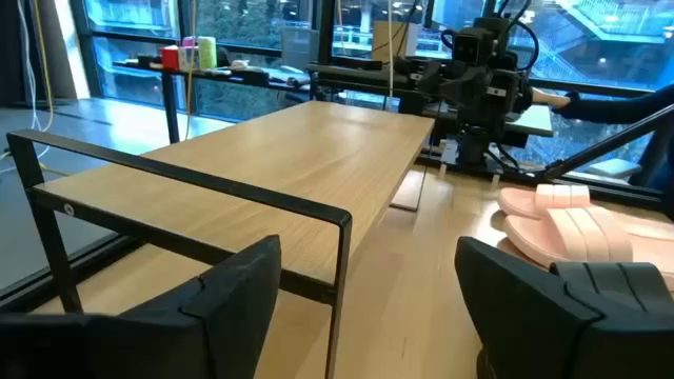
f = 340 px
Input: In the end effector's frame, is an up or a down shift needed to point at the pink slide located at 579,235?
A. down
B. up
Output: A. down
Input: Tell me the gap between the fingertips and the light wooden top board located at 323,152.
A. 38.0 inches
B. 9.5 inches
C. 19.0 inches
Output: B. 9.5 inches
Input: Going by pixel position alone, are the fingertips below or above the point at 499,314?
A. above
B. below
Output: A. above
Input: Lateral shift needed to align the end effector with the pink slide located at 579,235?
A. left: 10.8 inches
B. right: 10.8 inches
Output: B. right: 10.8 inches
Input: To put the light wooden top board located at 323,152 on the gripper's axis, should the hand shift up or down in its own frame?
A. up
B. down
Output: B. down
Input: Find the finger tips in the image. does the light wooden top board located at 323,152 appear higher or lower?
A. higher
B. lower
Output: A. higher
